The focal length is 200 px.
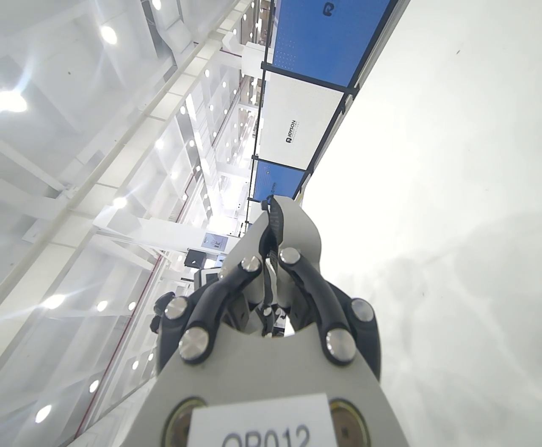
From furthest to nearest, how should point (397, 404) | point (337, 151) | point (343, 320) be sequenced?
point (337, 151)
point (397, 404)
point (343, 320)

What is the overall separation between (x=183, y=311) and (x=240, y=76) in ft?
25.633

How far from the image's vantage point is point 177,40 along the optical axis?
4383mm

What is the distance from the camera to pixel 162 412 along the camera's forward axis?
0.050 m

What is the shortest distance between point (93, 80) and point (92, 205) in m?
2.083

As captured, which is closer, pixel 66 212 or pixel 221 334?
pixel 221 334

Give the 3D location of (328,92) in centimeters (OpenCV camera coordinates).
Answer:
(64.3, -144.7, 225.3)

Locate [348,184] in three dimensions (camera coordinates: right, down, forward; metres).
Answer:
(0.144, -0.058, 0.371)

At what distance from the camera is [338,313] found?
0.069 m

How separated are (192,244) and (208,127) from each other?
12.155 ft

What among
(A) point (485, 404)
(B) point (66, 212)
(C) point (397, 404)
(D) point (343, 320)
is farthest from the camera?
(B) point (66, 212)

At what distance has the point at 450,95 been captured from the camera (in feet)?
0.616

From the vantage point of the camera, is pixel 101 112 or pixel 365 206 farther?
pixel 101 112

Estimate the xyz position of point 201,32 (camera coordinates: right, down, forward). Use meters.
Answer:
(-1.953, -4.872, 5.029)

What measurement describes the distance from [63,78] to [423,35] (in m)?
4.487

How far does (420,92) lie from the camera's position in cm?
23.1

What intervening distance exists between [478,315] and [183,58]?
671.5 cm

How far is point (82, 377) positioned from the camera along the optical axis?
11.865 feet

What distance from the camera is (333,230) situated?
391mm

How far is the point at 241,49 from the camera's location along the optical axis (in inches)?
219.27

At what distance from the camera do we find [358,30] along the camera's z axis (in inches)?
69.11

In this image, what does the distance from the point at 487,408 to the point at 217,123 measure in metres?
6.860
